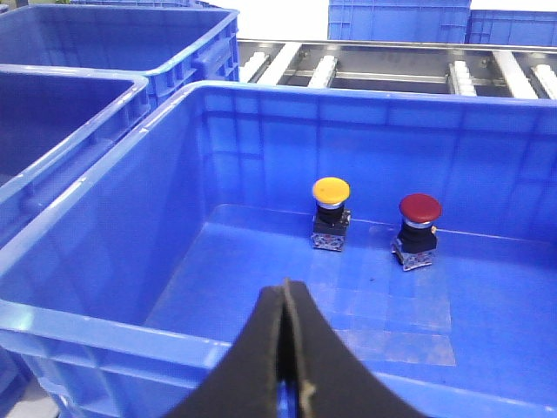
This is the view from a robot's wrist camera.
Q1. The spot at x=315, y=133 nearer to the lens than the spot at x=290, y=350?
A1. No.

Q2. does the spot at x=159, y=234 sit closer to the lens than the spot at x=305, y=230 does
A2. Yes.

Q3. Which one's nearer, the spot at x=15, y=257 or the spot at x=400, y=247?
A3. spot at x=15, y=257

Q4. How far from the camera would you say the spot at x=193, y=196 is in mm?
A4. 467

